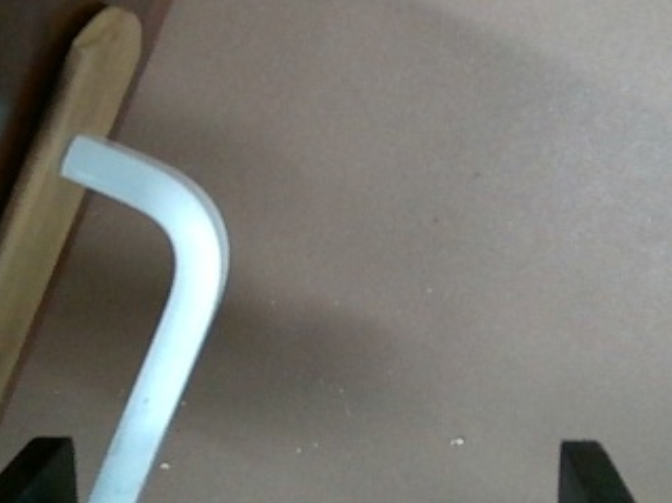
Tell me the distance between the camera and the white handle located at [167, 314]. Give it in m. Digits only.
0.127
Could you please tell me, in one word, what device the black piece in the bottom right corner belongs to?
Gripper
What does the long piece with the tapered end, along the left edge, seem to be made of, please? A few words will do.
Light brown wood
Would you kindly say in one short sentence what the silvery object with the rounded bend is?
It is a bent bar that looks like a hex key.
